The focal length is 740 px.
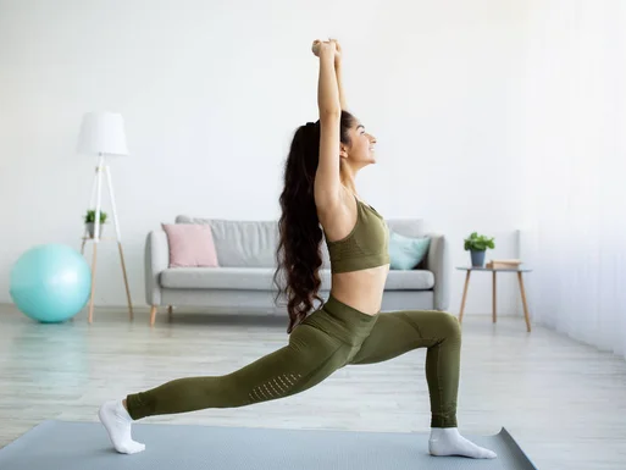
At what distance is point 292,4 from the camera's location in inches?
247

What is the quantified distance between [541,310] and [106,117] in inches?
143

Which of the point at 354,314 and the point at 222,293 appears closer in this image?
the point at 354,314

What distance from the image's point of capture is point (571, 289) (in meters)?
5.04

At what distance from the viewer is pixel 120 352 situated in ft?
13.6

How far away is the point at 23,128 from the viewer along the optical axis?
638 centimetres

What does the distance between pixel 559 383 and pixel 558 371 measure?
1.02 feet

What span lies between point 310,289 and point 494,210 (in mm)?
4280

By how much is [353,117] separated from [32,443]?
56.9 inches

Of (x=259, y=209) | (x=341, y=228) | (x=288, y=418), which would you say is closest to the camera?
(x=341, y=228)

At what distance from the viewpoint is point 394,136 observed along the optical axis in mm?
6194

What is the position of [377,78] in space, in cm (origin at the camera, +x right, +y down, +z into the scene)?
(54, -132, 621)

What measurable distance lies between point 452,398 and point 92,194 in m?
4.42

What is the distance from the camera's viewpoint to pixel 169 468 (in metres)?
2.12

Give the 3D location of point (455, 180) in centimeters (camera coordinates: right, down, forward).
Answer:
(119, -46, 617)

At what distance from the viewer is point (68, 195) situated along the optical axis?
20.8 ft

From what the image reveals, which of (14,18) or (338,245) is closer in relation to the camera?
(338,245)

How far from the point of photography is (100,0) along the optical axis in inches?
250

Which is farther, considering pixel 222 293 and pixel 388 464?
pixel 222 293

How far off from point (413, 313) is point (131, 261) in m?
4.48

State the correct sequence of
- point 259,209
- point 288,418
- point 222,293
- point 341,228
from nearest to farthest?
point 341,228
point 288,418
point 222,293
point 259,209

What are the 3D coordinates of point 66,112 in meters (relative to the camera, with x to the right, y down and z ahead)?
(-2.13, -1.06, 6.36)

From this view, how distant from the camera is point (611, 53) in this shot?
4.36 metres
